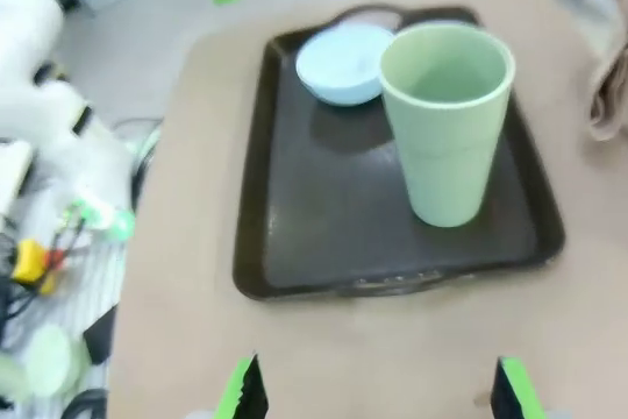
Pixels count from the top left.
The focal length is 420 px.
### Should a person facing the camera turn left to look at the tall pale green cup near 445,72?
yes

### Which side of the tall pale green cup near 445,72 do I nudge, right or left, so it ends up closer to the middle of the image?
right

